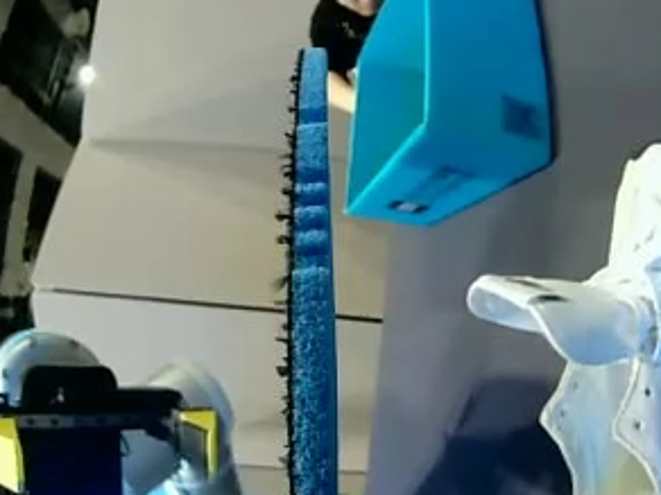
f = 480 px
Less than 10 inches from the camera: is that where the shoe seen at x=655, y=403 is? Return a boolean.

true

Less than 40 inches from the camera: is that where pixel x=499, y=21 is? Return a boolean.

true

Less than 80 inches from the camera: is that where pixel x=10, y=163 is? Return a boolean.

false

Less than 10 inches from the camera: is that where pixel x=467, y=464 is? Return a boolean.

false

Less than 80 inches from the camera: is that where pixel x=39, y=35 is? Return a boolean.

false

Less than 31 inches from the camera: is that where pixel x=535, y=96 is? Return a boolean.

true

